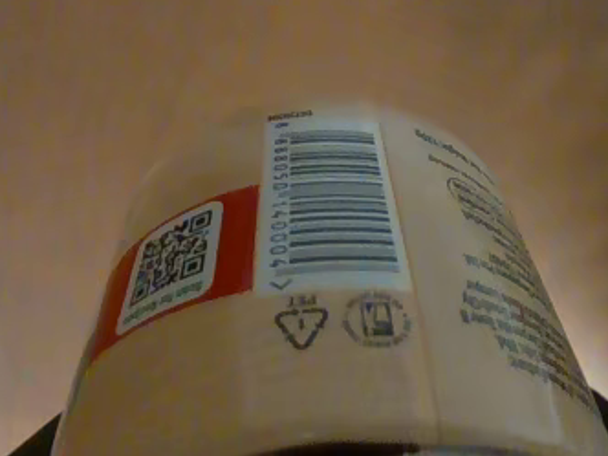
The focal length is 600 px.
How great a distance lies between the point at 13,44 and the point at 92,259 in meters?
0.080

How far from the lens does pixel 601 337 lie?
0.289m

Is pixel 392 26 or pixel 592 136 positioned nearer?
pixel 392 26

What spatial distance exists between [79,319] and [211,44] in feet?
0.379

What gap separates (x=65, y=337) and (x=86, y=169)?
65mm

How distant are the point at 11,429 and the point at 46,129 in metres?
0.115

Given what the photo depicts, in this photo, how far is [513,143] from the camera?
10.16 inches

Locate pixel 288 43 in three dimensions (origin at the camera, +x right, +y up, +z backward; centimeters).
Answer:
(-0.6, 7.2, -23.1)

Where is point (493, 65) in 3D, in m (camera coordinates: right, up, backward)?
(0.082, 0.070, -0.249)

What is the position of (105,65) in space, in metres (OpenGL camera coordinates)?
(-0.071, 0.059, -0.220)

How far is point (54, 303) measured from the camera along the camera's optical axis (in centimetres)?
23.2

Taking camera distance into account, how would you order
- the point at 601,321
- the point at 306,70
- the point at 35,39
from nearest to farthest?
the point at 35,39 < the point at 306,70 < the point at 601,321

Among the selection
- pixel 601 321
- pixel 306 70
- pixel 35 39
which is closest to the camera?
pixel 35 39

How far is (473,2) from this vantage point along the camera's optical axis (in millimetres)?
242

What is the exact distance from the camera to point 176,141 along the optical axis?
0.230 meters

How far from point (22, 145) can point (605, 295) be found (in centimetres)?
26.6

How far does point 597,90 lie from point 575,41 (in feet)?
0.084

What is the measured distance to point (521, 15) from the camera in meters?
0.247

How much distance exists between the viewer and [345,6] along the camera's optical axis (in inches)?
9.13

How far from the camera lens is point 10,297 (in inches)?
9.02

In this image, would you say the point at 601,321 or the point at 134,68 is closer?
the point at 134,68

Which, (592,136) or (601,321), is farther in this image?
(601,321)

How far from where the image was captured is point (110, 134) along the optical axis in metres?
0.225
